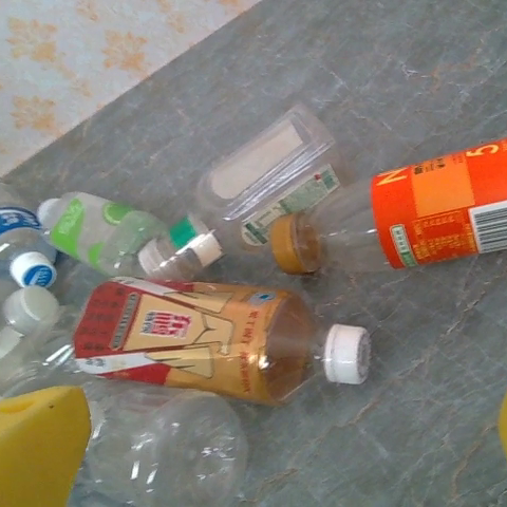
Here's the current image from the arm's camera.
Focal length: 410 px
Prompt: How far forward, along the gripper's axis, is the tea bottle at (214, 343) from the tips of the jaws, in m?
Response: Roughly 0.11 m

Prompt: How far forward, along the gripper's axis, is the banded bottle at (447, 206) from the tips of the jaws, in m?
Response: Roughly 0.13 m

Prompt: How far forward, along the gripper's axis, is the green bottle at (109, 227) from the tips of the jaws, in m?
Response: Roughly 0.22 m

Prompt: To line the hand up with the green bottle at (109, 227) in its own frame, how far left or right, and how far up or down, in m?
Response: 0.14 m left; 0.05 m down

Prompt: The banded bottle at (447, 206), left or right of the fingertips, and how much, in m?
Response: 0.08 m right

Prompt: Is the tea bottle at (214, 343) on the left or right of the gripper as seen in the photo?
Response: Left

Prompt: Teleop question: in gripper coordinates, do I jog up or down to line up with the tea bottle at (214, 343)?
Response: Down

